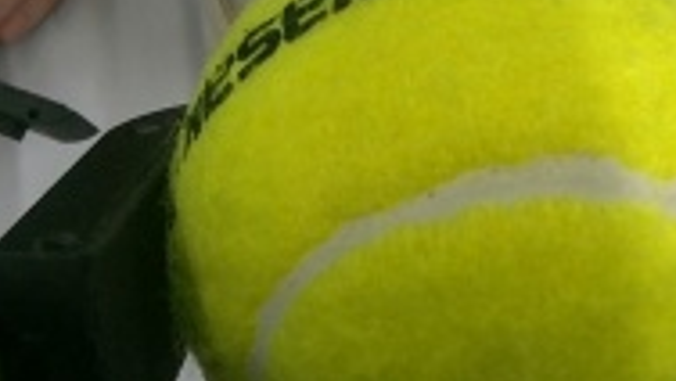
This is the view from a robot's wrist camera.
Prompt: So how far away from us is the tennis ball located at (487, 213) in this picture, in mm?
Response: 64mm from the camera.

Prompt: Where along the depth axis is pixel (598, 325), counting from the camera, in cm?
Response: Estimated at 6cm.

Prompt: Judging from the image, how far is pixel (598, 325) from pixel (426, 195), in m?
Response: The distance is about 0.02m.

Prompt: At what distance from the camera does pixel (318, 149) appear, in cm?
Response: The depth is 7cm.

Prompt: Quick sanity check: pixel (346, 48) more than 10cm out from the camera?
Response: nope

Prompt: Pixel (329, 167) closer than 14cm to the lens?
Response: yep

